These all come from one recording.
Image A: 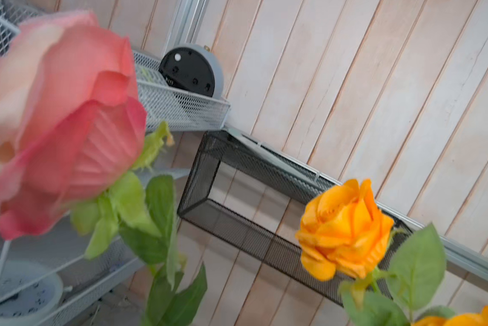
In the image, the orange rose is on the right.
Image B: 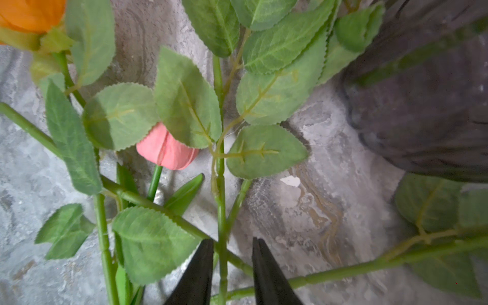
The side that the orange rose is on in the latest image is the left.
